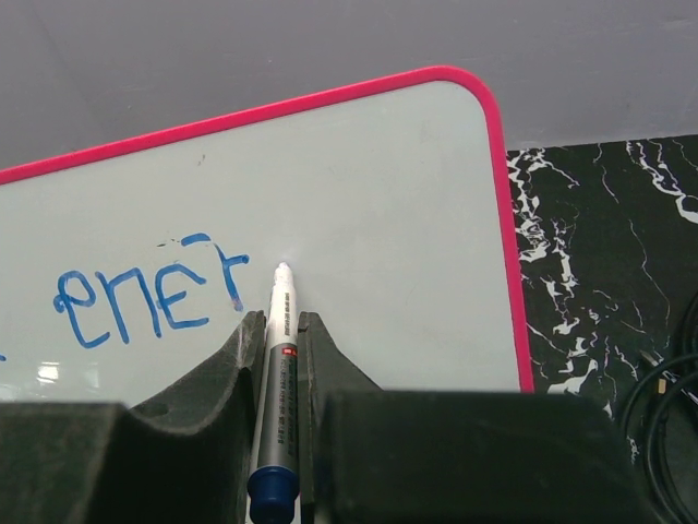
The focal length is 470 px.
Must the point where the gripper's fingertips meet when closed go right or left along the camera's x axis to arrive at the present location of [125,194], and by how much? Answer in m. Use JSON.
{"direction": "left", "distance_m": 0.074}

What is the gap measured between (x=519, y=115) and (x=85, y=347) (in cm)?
47.1

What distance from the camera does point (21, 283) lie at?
7.87 inches

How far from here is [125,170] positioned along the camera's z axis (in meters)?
0.192

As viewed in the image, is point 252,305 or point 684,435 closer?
point 252,305

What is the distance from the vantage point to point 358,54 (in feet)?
1.587

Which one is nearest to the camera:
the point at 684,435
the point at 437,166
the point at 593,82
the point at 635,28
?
the point at 437,166

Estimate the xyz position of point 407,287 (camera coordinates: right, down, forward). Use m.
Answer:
(0.024, 0.011, 0.204)

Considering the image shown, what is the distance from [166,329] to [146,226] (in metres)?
0.047

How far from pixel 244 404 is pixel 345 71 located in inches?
18.41

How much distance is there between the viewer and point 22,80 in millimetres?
542

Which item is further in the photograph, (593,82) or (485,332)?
(593,82)

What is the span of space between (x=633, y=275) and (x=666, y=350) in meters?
0.070

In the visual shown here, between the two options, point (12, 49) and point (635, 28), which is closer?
point (635, 28)

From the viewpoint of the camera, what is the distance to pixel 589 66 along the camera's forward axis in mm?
472

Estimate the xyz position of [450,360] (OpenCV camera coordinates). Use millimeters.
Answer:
(44, 43, 210)

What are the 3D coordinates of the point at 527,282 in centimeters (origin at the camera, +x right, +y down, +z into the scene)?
(15.2, 1.7, 42.0)

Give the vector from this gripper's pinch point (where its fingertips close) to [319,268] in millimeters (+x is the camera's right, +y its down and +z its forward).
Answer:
(8, -17, 54)

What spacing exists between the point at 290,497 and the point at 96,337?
0.164 metres

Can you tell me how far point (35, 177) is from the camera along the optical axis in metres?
0.190

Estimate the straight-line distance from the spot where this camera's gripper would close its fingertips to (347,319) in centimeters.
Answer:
6.2

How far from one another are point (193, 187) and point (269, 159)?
0.113 ft

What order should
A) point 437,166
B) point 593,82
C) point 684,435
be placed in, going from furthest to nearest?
1. point 593,82
2. point 684,435
3. point 437,166

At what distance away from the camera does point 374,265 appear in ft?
0.663

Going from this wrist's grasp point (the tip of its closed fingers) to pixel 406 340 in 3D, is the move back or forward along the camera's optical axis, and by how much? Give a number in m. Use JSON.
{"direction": "forward", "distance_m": 0.061}

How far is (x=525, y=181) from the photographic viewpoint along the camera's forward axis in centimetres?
49.9

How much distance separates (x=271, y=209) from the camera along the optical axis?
197 millimetres
